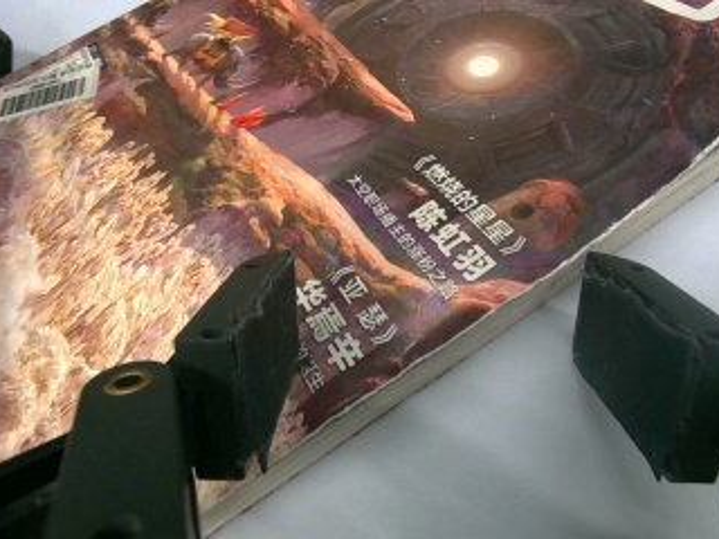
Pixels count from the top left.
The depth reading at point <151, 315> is 4.5 inches.
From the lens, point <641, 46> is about 4.8 inches away.
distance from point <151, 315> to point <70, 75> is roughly 4.7 inches
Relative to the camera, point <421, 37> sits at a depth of 5.9 inches.
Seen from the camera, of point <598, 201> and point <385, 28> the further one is point <385, 28>.
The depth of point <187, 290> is 4.4 inches.
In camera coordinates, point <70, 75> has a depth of 7.2 inches.
